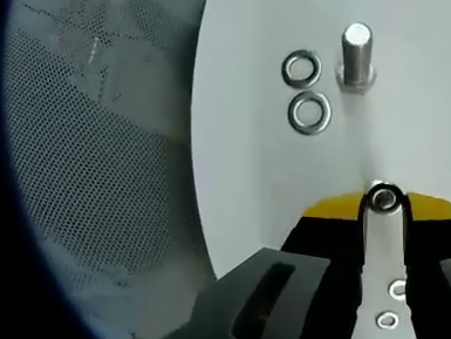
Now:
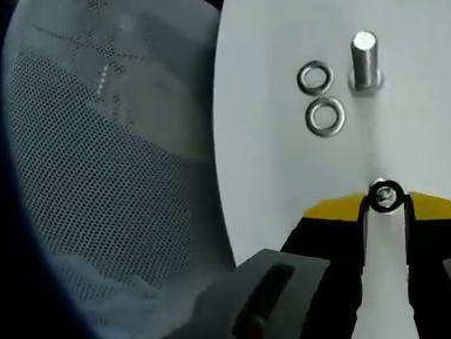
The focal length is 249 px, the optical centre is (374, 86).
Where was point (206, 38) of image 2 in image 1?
[192, 17]
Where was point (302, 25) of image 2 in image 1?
[293, 10]
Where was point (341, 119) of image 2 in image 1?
[327, 116]
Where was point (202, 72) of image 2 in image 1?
[184, 54]
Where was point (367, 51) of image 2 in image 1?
[360, 46]
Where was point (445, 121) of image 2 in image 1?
[438, 126]
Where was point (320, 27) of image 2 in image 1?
[311, 14]
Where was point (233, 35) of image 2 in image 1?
[219, 17]
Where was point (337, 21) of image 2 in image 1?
[330, 9]
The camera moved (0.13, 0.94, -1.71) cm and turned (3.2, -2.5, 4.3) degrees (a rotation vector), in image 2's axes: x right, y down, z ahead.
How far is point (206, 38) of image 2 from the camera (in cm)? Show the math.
Same point in image 1: (192, 17)
Lens distortion: too large to triangulate
Estimated depth ≈ 25.8 cm
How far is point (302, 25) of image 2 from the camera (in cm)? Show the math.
Same point in image 1: (293, 10)
Lens distortion: too large to triangulate
Estimated depth ≈ 26.4 cm
